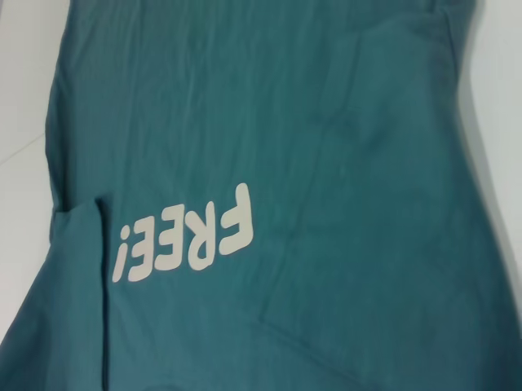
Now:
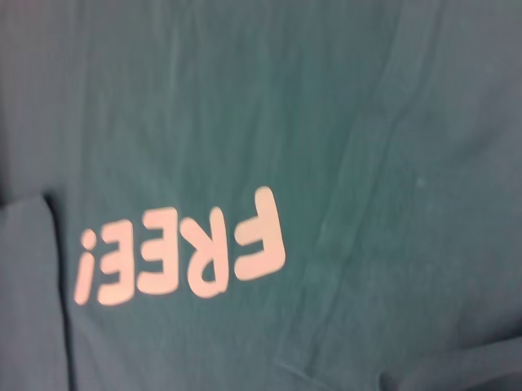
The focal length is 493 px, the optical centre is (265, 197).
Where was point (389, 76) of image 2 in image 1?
[327, 94]
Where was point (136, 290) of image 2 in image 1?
[153, 268]
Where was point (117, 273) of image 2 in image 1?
[142, 256]
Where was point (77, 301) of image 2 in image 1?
[114, 280]
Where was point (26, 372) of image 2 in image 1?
[75, 338]
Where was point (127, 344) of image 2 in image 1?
[145, 310]
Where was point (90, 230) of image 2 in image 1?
[126, 226]
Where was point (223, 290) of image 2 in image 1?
[211, 263]
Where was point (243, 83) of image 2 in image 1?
[234, 106]
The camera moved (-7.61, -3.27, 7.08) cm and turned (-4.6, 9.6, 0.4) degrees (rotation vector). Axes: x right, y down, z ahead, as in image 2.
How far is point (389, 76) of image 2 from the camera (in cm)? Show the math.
Match in image 1: (327, 94)
Lens distortion: small
With the camera's turn undone = (327, 94) rotated by (4.6, -9.6, -0.4) degrees = (244, 53)
Shift in x = 244 - 389 = -145 px
Pixels from centre = 244 - 265 = -21 px
Depth = (focal length * move right - pixels from centre * move ahead) / shift = (493 * (-7.61) - (-21) * 7.08) / (-145) = (-3751.73 - (-148.68)) / (-145) = -3603.05 / (-145) = 24.8 cm
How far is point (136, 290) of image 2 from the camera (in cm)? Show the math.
Match in image 1: (153, 268)
Lens distortion: small
With the camera's turn undone = (153, 268) rotated by (4.6, -9.6, -0.4) degrees = (64, 232)
Shift in x = 64 - 136 = -72 px
Pixels from centre = 64 - 265 = -201 px
Depth = (focal length * move right - pixels from centre * move ahead) / shift = (493 * (-7.61) - (-201) * 7.08) / (-72) = (-3751.73 - (-1423.08)) / (-72) = -2328.65 / (-72) = 32.3 cm
